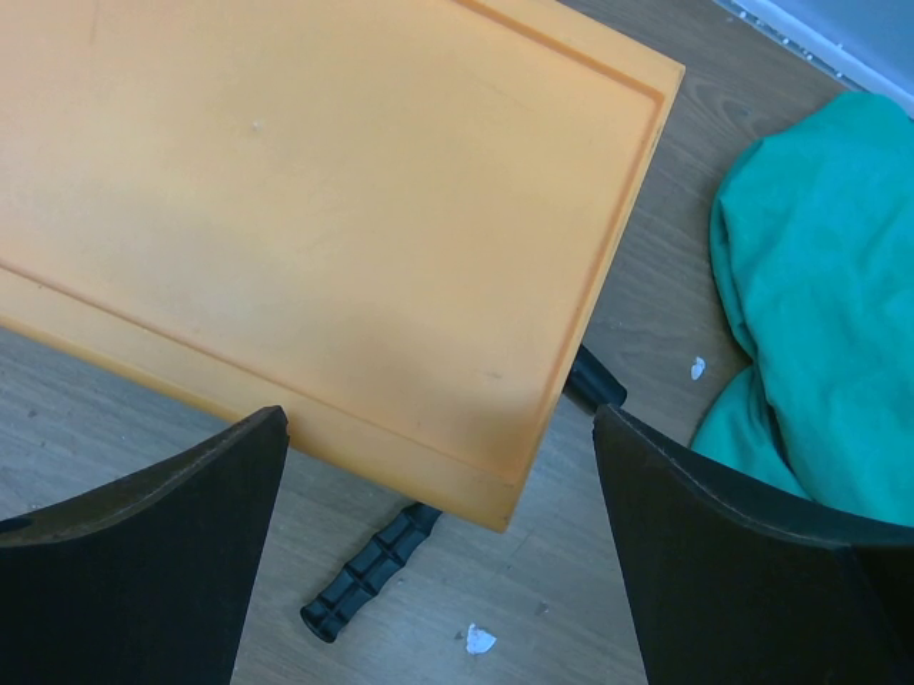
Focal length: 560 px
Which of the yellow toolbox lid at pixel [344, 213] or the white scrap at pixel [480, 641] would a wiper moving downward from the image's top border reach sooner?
the yellow toolbox lid
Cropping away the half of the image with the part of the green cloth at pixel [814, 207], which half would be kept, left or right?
left
